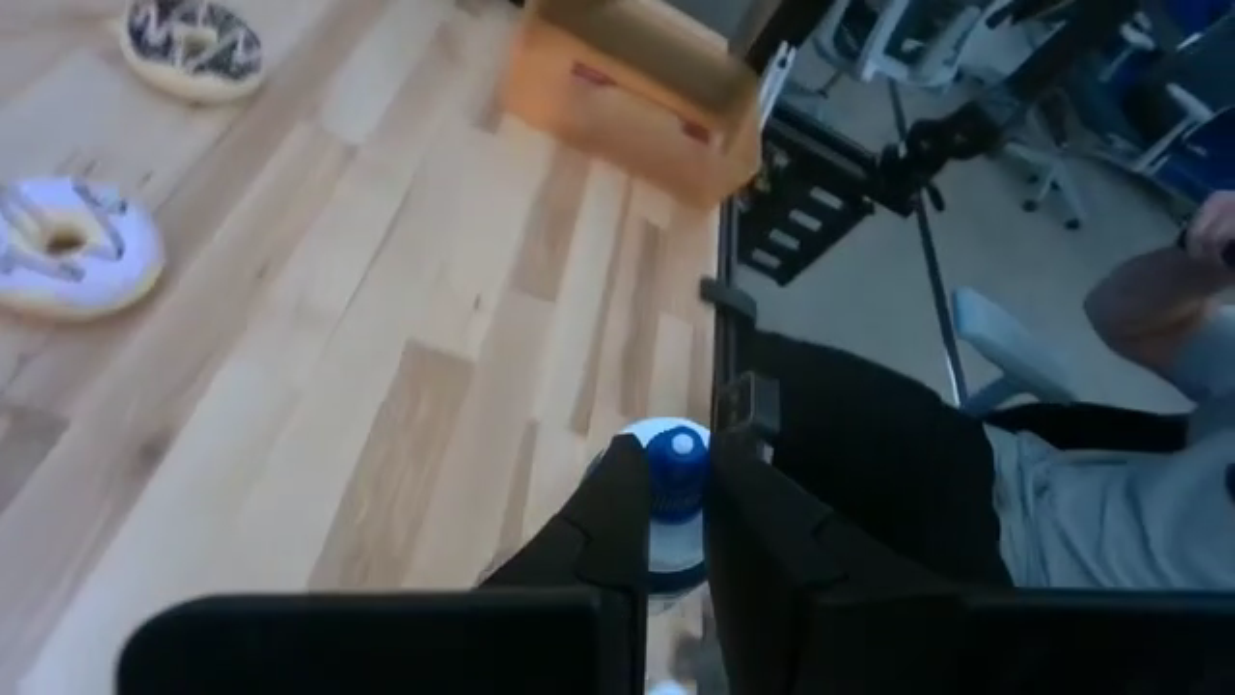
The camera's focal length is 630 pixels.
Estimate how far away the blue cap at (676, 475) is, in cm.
11.3
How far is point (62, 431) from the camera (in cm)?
30.3
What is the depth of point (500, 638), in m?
0.04
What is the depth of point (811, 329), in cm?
210.5
